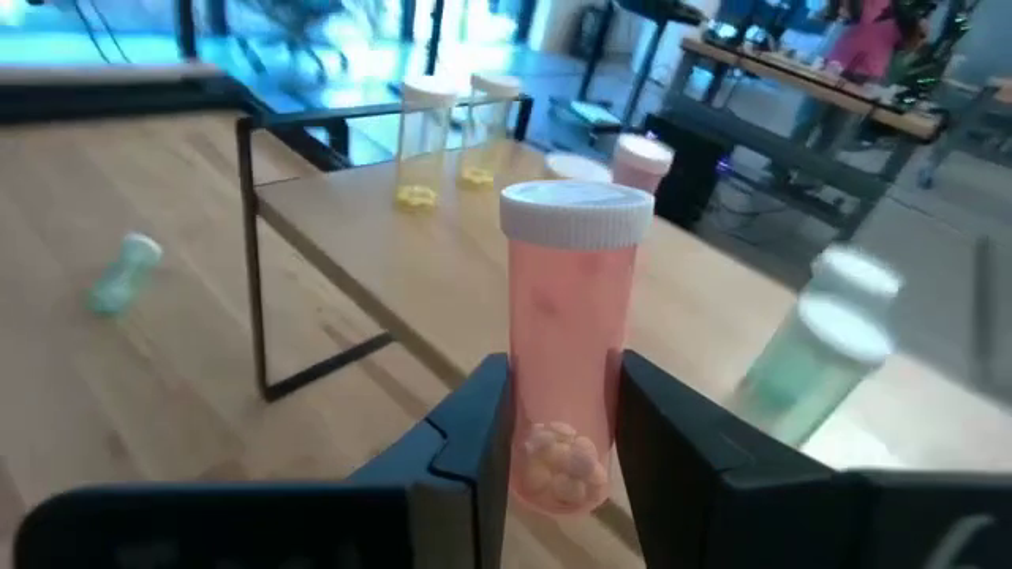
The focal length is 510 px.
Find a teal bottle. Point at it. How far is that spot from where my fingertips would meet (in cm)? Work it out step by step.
Where the fingertips would meet: pixel (566, 371), depth ≈ 10.9 cm
Teal bottle: pixel (120, 272), depth ≈ 36.0 cm
Ahead = object depth − fingertip depth = 36.0 − 10.9 = 25.1 cm
Right of the fingertips ≈ -29.1 cm
Down from the fingertips ≈ -2.7 cm
Total distance = √(ahead² + right² + down²) = √(25.1² + (-29.1)² + (-2.7)²) = 38.5 cm
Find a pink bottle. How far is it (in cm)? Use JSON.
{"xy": [565, 348], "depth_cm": 8.8}
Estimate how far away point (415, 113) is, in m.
0.23
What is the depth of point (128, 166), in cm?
49.1
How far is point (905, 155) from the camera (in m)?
2.41
